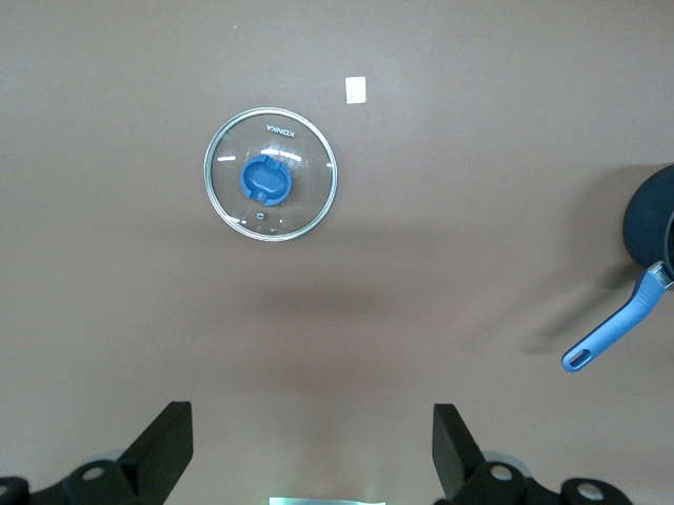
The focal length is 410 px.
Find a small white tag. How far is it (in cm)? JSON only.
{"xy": [357, 91], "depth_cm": 50.8}
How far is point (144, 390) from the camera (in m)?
0.611
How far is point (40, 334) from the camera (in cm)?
58.3
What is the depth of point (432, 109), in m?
0.516
